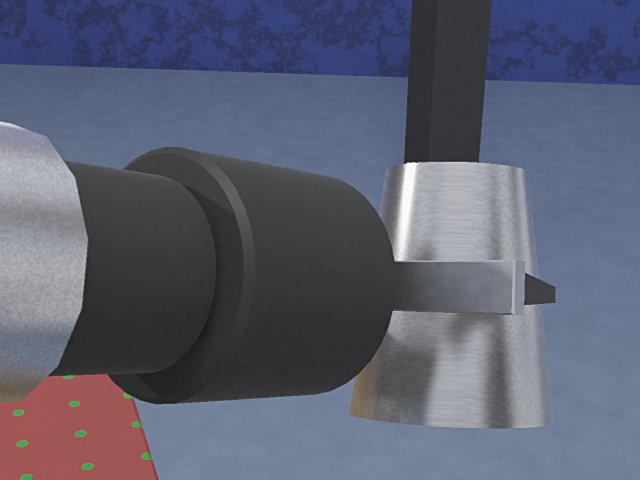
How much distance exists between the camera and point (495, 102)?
330.6 centimetres

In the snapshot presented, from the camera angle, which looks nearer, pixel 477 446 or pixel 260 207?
pixel 260 207

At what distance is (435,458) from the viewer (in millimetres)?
1593

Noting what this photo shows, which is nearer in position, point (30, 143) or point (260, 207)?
point (30, 143)

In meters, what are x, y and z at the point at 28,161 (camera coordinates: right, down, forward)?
(-0.056, -0.015, 0.202)

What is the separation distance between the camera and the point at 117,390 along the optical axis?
57.8 cm

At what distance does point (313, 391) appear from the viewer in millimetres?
286

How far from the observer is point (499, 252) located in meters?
0.34

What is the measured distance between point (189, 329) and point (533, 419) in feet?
0.47

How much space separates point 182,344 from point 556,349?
1731mm

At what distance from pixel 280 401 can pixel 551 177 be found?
1.25 metres

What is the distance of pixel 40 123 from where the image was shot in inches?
120.12

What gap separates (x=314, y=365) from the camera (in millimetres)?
268

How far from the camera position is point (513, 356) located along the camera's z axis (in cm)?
33.4

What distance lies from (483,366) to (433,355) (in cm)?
1.6

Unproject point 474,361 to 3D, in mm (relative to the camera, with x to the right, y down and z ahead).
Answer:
(49, 38, 330)

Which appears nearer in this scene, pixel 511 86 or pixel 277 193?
pixel 277 193

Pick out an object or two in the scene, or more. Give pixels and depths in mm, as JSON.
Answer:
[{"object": "cup", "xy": [458, 348], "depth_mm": 330}]
